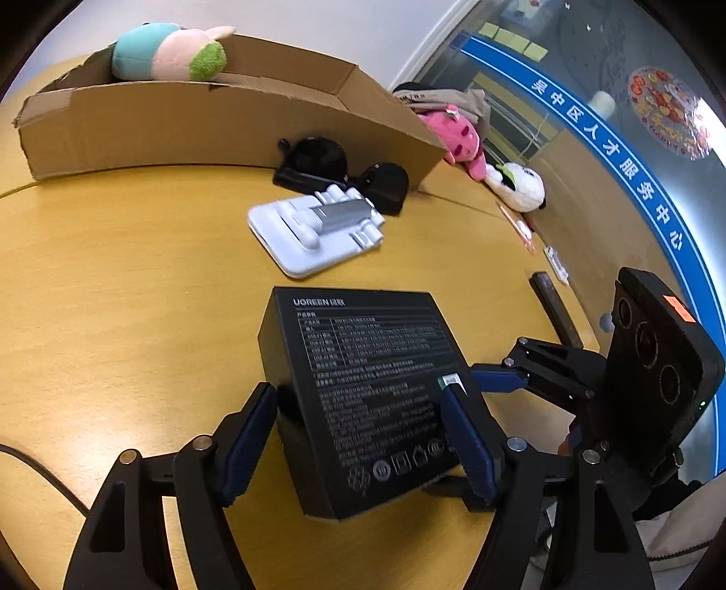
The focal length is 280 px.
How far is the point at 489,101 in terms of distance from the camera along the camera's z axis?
704 mm

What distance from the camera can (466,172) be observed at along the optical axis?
23.31 inches

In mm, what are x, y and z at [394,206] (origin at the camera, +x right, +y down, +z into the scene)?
(37, -110, 274)

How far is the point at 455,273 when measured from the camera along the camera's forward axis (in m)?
0.292

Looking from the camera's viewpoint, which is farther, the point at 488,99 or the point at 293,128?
the point at 488,99

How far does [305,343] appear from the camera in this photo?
0.355ft

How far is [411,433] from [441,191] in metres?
0.406

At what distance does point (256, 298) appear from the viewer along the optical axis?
16.0 cm

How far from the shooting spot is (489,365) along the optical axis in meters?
0.163

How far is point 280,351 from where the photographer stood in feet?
0.362

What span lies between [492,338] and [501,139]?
2.772ft

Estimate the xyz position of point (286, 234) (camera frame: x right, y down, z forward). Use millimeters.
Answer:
(-48, -52, 177)

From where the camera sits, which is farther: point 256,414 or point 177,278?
point 177,278

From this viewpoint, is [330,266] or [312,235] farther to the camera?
[330,266]

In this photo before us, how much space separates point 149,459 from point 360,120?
0.263 m

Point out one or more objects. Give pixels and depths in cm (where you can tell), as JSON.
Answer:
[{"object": "long cardboard box", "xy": [203, 123], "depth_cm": 14.6}, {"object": "black UGREEN box", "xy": [363, 391], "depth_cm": 10.7}, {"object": "plush toy", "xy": [168, 53]}, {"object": "yellow round table", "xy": [112, 294]}, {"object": "white phone stand", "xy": [317, 231], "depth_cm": 18.7}]

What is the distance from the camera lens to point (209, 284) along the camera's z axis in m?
0.148

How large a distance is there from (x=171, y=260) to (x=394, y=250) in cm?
18.9
